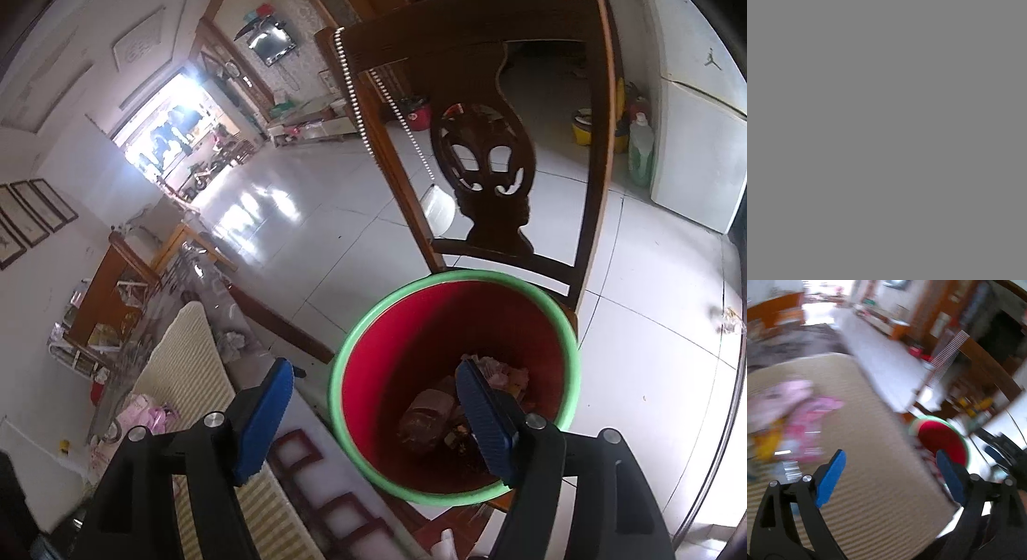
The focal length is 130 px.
Input: Along the viewing direction, how far away is the striped tablecloth at pixel <875, 495>? Use a full sentence.
Output: The camera is separated from the striped tablecloth at pixel <875, 495> by 0.192 m.
Input: I'd like to know which is nearer the camera: the surface at <897, 420> or the surface at <920, 527>. Use a full sentence.
Output: Comparing the surface at <897, 420> and the surface at <920, 527>, the smaller distance from the camera belongs to the surface at <920, 527>.
Input: For this image, determine the depth of the surface at <815, 361>. Use a full sentence.
Output: Relative to the camera, the surface at <815, 361> sits at a depth of 0.313 m.
Input: Judging by depth only, is the surface at <816, 334> nearer to the viewer than the surface at <873, 513>? Return a boolean.
Output: False
Input: Between the striped tablecloth at pixel <875, 495> and the surface at <873, 513>, what's the distance? Use a full sentence.
Output: The 3D distance between the striped tablecloth at pixel <875, 495> and the surface at <873, 513> comes to 0.032 m.
Input: Quick one: depth of the surface at <872, 305>? Use a full sentence.
Output: The depth of the surface at <872, 305> is 2.530 m.
Input: Does the surface at <950, 428> fall at a range of less than 1 m from the camera? Return a boolean.
Output: True
